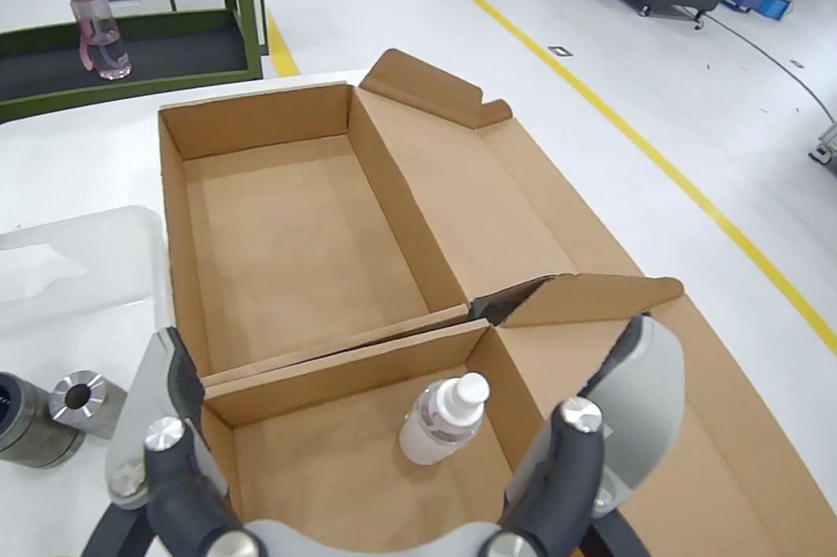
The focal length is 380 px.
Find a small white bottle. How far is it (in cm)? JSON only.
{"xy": [445, 418], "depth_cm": 20.2}
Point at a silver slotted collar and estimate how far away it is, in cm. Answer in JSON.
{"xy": [82, 402], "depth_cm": 26.2}
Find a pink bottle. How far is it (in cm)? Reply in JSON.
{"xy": [98, 21], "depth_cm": 75.2}
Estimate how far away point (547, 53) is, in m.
2.01
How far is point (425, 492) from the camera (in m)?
0.28
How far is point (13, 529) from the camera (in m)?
0.25
